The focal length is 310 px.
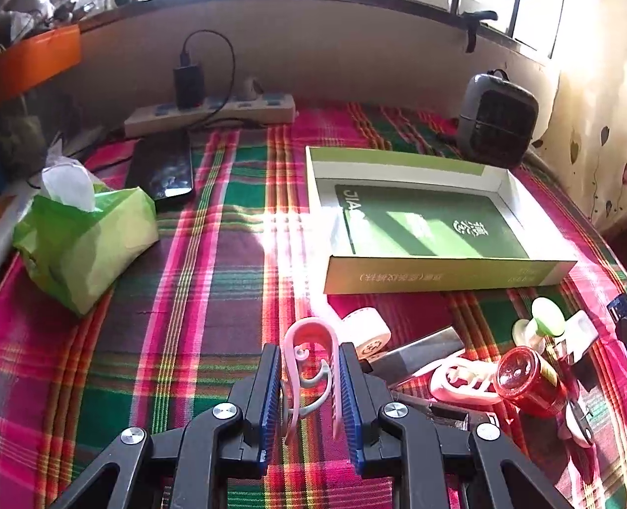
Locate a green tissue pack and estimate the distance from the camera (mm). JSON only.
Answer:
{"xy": [84, 244], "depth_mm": 156}

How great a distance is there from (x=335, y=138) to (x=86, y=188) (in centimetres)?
29.4

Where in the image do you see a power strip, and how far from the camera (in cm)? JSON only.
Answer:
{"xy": [213, 113], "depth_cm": 37.1}

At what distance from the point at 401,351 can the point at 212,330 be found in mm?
112

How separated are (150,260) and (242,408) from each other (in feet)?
0.562

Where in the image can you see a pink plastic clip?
(311, 373)

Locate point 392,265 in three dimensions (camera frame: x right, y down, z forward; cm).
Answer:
(4.8, 0.6, 18.0)

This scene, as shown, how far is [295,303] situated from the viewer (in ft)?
0.631

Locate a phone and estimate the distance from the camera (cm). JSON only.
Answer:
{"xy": [164, 170], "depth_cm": 28.2}

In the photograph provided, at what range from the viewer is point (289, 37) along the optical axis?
404mm

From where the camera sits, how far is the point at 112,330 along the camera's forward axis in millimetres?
163

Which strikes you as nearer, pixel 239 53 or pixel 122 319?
pixel 122 319

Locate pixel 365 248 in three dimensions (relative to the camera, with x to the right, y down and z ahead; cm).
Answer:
(3.9, -0.4, 22.9)

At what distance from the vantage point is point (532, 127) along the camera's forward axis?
32.8 cm

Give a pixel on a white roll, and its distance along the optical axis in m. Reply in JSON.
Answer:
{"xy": [369, 333], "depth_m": 0.152}

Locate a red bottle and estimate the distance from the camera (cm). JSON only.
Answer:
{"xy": [530, 382], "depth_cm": 11.6}

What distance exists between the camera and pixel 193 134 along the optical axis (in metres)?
0.364

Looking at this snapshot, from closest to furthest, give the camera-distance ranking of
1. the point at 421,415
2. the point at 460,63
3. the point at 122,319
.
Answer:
the point at 421,415, the point at 122,319, the point at 460,63

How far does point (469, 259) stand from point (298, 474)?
0.165m

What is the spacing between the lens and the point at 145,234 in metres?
0.204

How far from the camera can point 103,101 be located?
1.322ft

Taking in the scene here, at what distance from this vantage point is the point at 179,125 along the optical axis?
37.1 cm

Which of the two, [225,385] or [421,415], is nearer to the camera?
[421,415]
